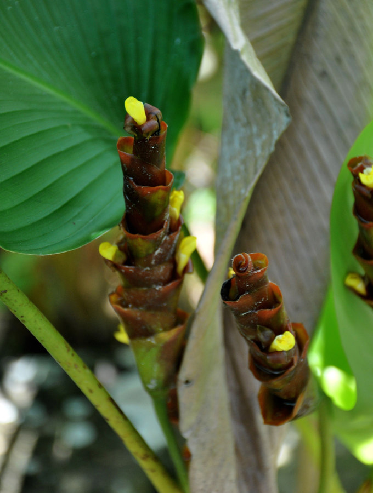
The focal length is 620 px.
From this vantage point, how far off is the yellow petal near [185, 252]?
12.4 inches

Taking depth into account, what's the distance between the spot at [57, 112] and the yellow petal near [185, 252]?
4.5 inches

Estimate the camera's range to the spot at [235, 36].
11.0 inches

Compute the depth of the spot at [297, 305] in camera coordinates.
16.3 inches

Could you tell me how far apart the spot at [154, 57] and the spot at [297, 305] really are?
7.4 inches

Guess how far the spot at [57, 112] is from the lens.
13.8 inches

Estimate the distance from the camera to the spot at [154, 57].
15.9 inches

